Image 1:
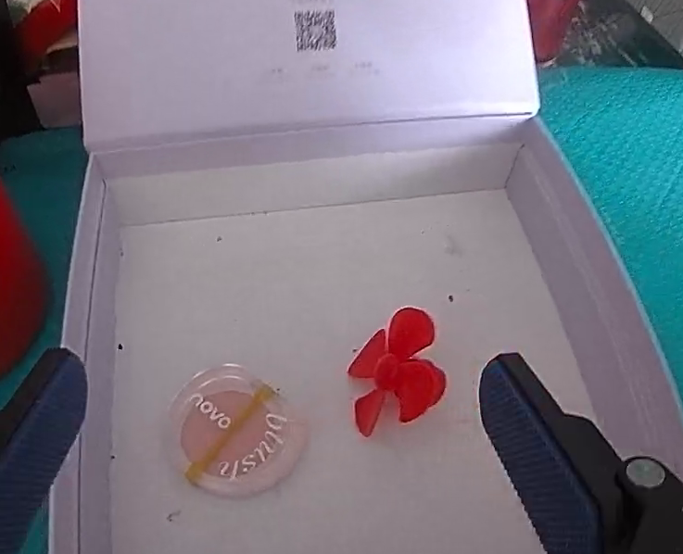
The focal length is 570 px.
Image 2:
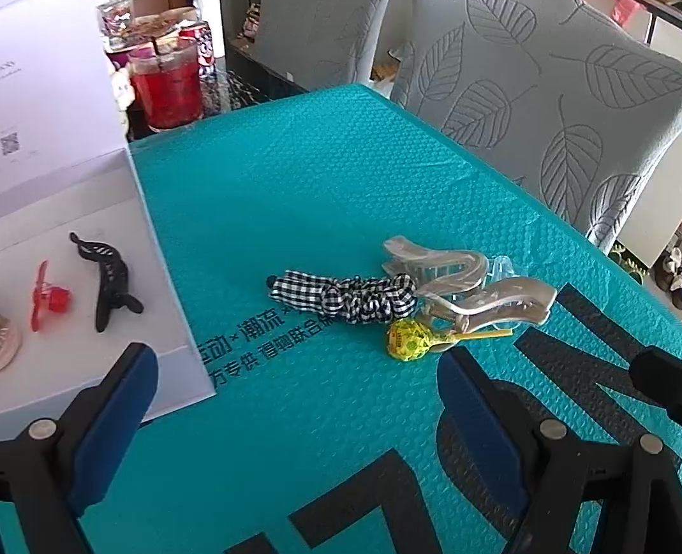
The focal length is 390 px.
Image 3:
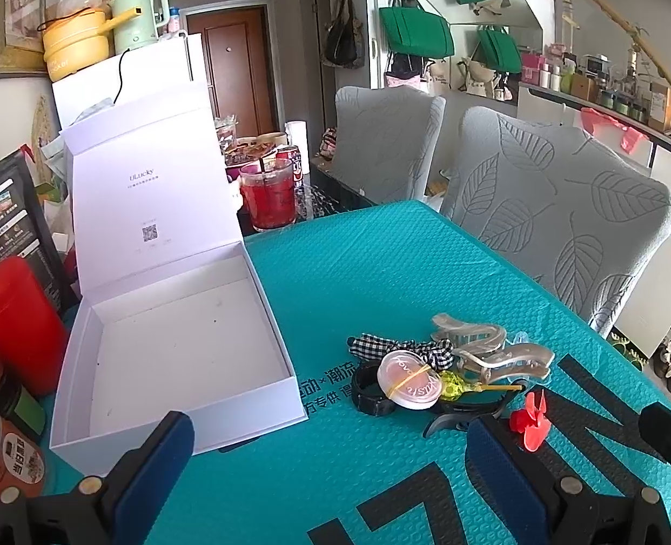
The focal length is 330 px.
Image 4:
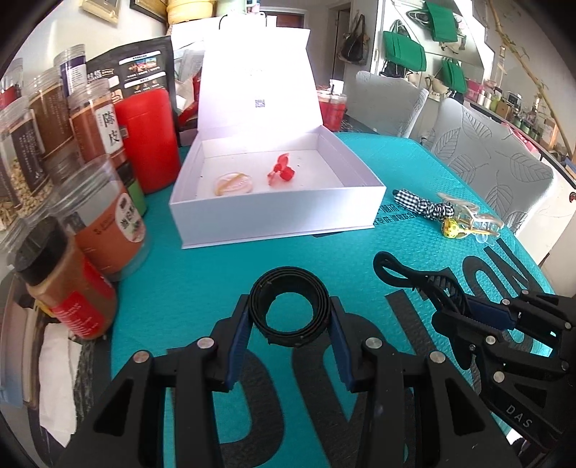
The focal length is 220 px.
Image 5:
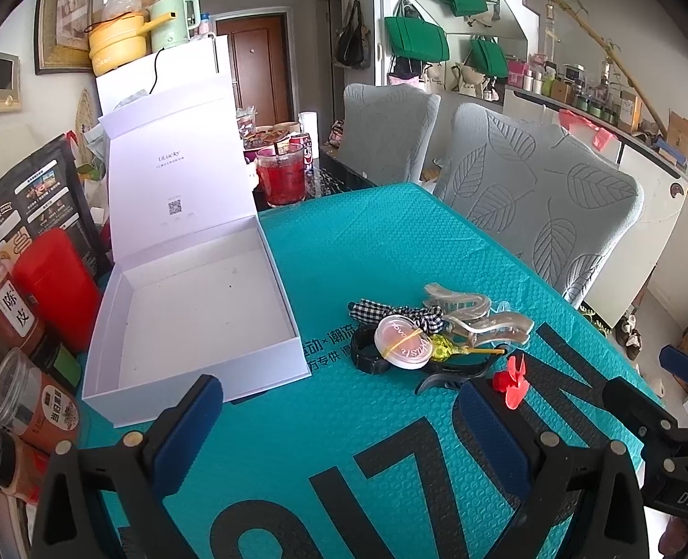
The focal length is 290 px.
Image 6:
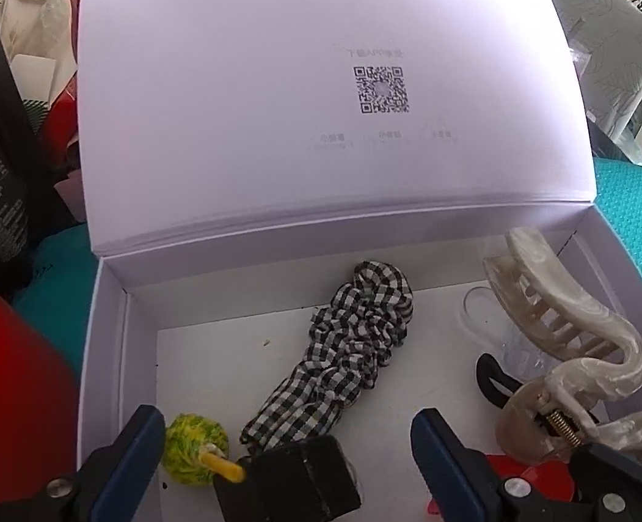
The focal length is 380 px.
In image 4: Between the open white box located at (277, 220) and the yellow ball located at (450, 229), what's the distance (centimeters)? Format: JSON {"estimate_cm": 23.1}
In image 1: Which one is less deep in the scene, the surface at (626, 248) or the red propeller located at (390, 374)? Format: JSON {"estimate": "red propeller located at (390, 374)"}
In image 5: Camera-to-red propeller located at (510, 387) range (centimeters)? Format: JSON {"estimate_cm": 21.0}
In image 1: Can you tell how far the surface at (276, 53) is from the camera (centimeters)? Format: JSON {"estimate_cm": 24.2}
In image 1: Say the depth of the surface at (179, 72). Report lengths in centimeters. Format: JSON {"estimate_cm": 23.7}
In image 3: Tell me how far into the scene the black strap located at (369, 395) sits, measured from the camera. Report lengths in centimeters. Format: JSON {"estimate_cm": 24.6}
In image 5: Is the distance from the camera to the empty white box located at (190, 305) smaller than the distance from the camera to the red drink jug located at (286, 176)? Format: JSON {"estimate": true}
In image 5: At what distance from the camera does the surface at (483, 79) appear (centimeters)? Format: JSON {"estimate_cm": 177.3}
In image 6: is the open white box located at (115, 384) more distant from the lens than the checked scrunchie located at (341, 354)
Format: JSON {"estimate": false}
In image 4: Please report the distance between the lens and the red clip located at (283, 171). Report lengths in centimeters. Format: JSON {"estimate_cm": 29.9}
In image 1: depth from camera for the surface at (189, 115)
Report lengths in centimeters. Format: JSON {"estimate_cm": 24.2}
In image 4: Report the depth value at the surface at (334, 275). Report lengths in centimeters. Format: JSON {"estimate_cm": 20.6}
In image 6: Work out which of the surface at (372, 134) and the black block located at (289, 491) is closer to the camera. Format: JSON {"estimate": "black block located at (289, 491)"}
